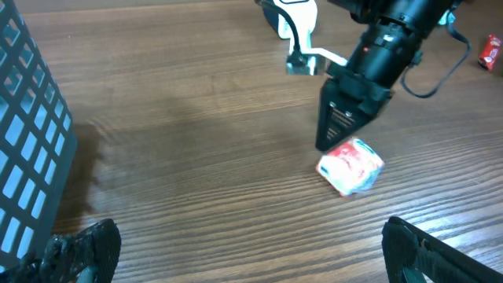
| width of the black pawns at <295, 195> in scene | no black pawns in view |
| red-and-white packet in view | yes |
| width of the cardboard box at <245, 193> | not visible |
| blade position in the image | not in this picture |
